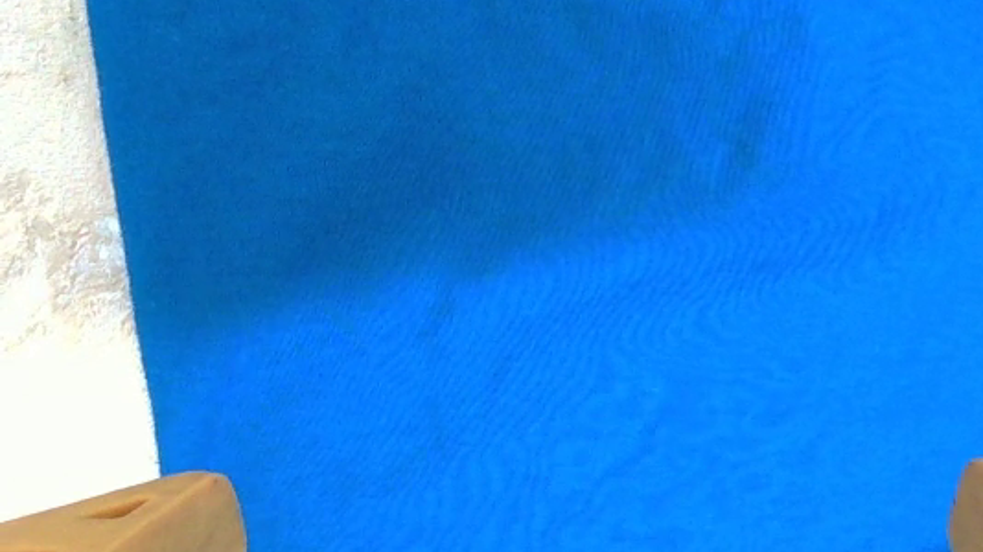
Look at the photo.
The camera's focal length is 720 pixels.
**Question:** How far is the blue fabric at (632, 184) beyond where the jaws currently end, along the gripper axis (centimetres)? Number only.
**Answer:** 8.4

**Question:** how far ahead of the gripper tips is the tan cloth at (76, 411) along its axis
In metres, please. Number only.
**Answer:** 0.040

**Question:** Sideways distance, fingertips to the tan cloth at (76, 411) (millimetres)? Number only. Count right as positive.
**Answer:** -101

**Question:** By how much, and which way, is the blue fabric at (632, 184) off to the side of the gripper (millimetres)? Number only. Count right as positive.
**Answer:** 10

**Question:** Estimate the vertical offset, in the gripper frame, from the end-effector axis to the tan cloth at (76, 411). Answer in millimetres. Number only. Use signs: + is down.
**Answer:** 20

